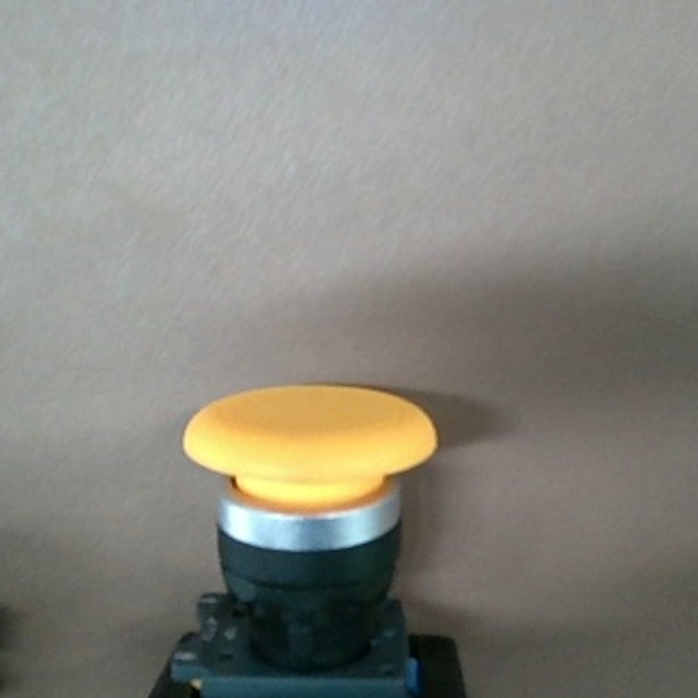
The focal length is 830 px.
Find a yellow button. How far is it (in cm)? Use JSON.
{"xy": [301, 447], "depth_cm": 12.0}
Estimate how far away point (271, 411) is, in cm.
13.3
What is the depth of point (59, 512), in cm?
16.0
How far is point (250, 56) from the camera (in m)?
0.141
